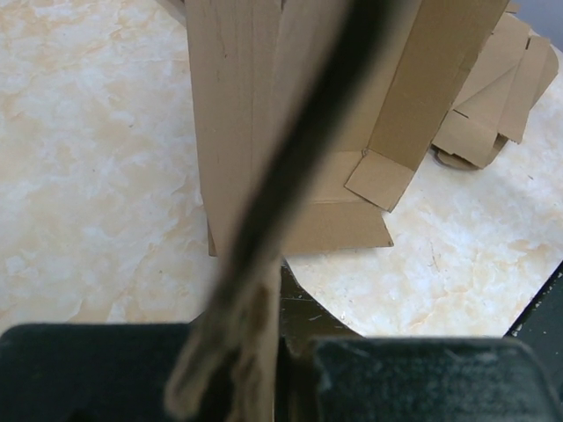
Question: Estimate the camera's range to the surface at (129,221).
a. 158 mm b. 72 mm c. 758 mm d. 347 mm
Answer: d. 347 mm

Question: Of the surface at (25,199) and the surface at (546,163), which has the smaller depth?
a. the surface at (25,199) b. the surface at (546,163)
Answer: a. the surface at (25,199)

Question: Work out how far the surface at (373,90) is from the camera's viewpoint.
a. 373 mm b. 742 mm
Answer: a. 373 mm

Question: Please verify whether the lens is less than 200 mm from the surface at (303,276).
a. No b. Yes
Answer: a. No

Question: Quick one: depth of the surface at (520,310)?
a. 968 mm b. 615 mm c. 391 mm d. 248 mm
Answer: c. 391 mm

